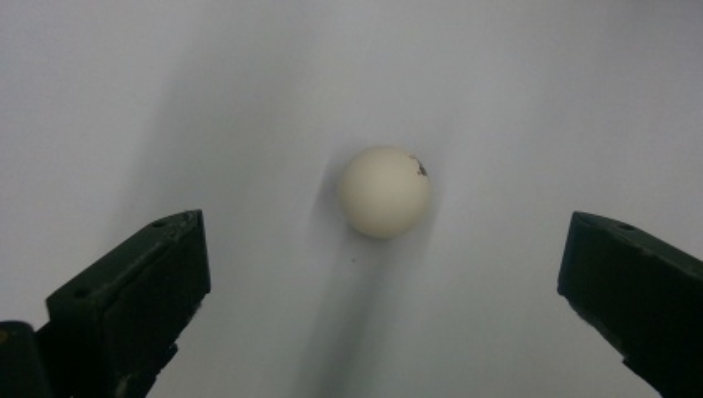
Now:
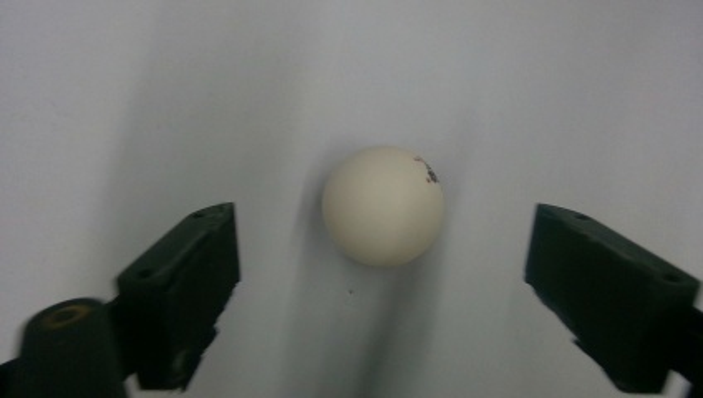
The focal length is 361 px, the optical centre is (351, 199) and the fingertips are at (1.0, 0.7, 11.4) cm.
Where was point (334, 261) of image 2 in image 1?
[342, 237]
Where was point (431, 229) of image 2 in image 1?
[418, 216]
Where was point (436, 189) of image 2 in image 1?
[425, 182]
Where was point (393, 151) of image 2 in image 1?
[392, 151]
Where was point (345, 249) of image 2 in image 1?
[351, 223]
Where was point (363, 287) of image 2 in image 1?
[365, 257]
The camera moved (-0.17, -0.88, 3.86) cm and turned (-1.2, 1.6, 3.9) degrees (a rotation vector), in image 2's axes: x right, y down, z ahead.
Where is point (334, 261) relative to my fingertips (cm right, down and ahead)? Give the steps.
Match in image 1: (342, 237)
Lens distortion: small
Corrected for the turn = (342, 237) rotated by (1.2, -1.6, -3.9) degrees = (334, 230)
Disparity in y = 230 − 261 = -31 px
Pixels from centre = 230 − 199 = 31 px
Depth = (focal length × move down − pixels from centre × move ahead) ÷ disparity = (361 × (-0.88) − 31 × 3.86) ÷ (-31) = (-317.68 − 119.66) ÷ (-31) = -437.34 ÷ (-31) = 14.1 cm
Right of the camera = (x − centre x) × depth ÷ focal length = (334 − 351) × 14.1 ÷ 361 = -0.7 cm
Down from the camera = (y − centre y) × depth ÷ focal length = (261 − 199) × 14.1 ÷ 361 = 2.4 cm
Offset = (right, down, depth) − fingertips = (-0.7, 2.4, 14.1) − (1.0, 0.7, 11.4) = (-1.7, 1.7, 2.7) cm
Between the fingers? no
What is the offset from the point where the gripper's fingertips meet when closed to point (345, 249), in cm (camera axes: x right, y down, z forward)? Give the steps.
Match in image 1: (351, 223)
Lens distortion: small
Corrected for the turn = (351, 223) rotated by (1.2, -1.6, -3.9) degrees = (342, 216)
Disparity in y = 216 − 249 = -33 px
Pixels from centre = 216 − 199 = 17 px
Depth = (focal length × move down − pixels from centre × move ahead) ÷ disparity = (361 × (-0.88) − 17 × 3.86) ÷ (-33) = (-317.68 − 65.62) ÷ (-33) = -383.3 ÷ (-33) = 11.6 cm
Right of the camera = (x − centre x) × depth ÷ focal length = (345 − 351) × 11.6 ÷ 361 = -0.2 cm
Down from the camera = (y − centre y) × depth ÷ focal length = (249 − 199) × 11.6 ÷ 361 = 1.6 cm
Offset = (right, down, depth) − fingertips = (-0.2, 1.6, 11.6) − (1.0, 0.7, 11.4) = (-1.2, 0.9, 0.2) cm
Between the fingers? yes
